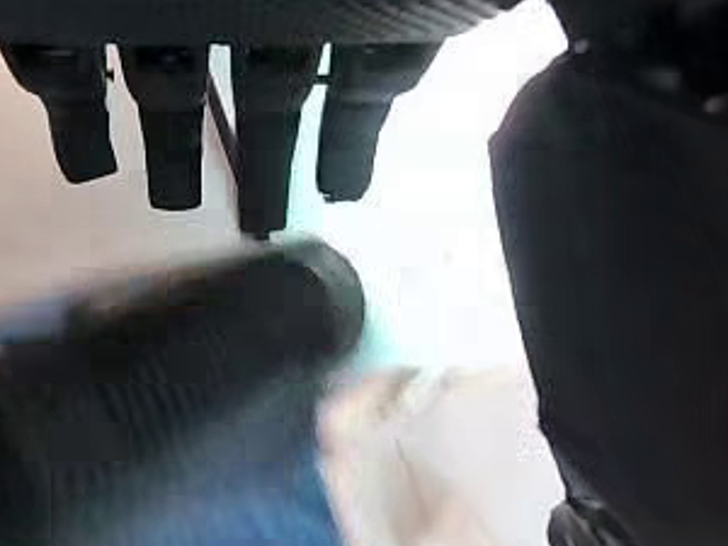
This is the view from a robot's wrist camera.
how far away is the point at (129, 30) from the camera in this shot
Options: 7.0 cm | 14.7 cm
7.0 cm

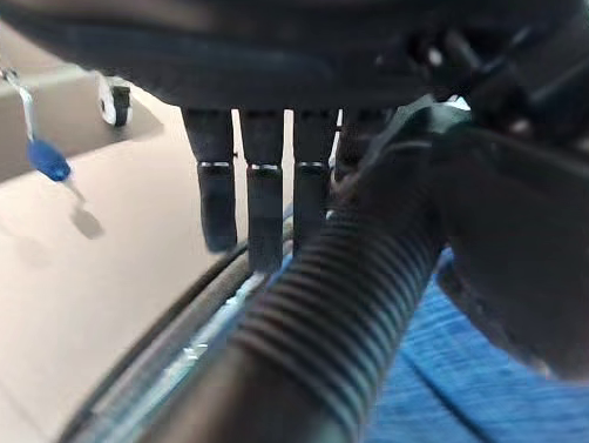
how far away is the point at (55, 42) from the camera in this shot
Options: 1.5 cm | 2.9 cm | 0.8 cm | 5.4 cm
5.4 cm

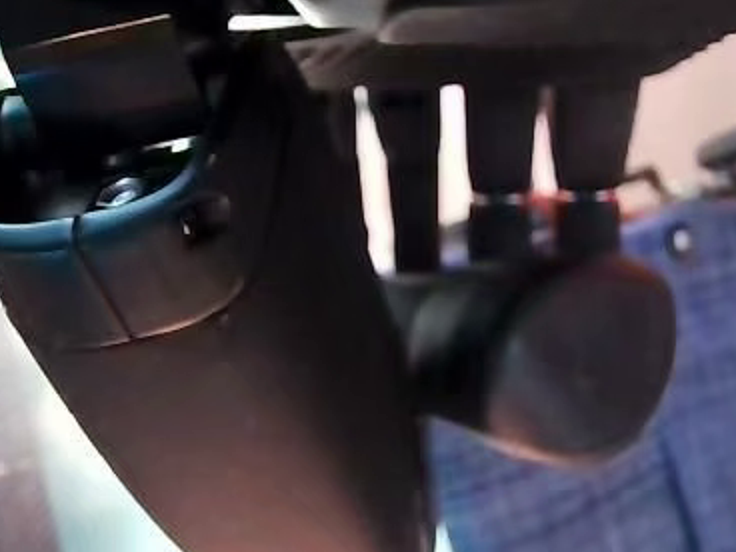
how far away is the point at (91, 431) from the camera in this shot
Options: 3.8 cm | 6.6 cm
6.6 cm

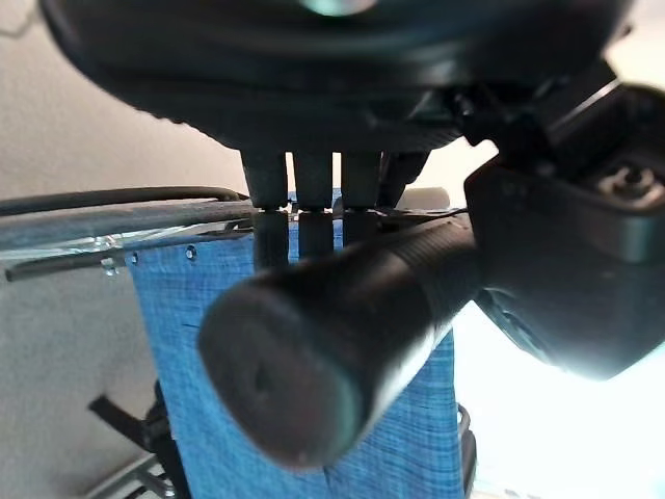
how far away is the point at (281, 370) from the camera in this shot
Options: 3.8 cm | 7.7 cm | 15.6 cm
3.8 cm

